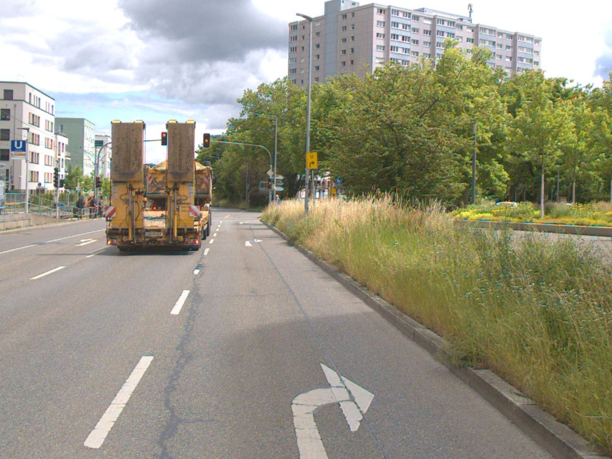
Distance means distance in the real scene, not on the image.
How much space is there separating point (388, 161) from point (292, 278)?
17040 mm

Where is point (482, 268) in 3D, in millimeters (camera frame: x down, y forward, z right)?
(437, 9987, 2073)

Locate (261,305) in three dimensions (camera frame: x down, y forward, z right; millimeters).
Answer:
(1046, 12296, -657)

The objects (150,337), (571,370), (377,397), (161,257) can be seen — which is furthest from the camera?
(161,257)

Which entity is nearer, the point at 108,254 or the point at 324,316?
the point at 324,316

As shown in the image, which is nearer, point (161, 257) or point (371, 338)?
point (371, 338)

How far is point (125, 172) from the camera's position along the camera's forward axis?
22.2 m

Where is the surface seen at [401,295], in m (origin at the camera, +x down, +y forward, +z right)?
(0.81, 10.93, 1.23)

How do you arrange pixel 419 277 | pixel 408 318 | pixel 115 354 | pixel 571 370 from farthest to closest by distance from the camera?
pixel 419 277, pixel 408 318, pixel 115 354, pixel 571 370

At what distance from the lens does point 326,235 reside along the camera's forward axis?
820 inches

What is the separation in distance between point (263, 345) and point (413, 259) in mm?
4102

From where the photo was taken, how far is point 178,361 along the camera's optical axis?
26.3ft

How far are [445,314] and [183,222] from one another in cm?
1444

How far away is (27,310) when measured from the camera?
11582 millimetres

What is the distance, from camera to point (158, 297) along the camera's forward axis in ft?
43.0

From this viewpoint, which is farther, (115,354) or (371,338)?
(371,338)

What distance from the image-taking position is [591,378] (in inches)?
215

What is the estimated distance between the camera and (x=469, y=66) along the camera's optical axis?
187 feet

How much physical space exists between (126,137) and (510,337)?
16901mm

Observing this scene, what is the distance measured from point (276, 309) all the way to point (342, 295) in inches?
72.1

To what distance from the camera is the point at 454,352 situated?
7573 millimetres

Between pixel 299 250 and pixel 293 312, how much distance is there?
44.1ft

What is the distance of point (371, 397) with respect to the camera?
6.58 meters
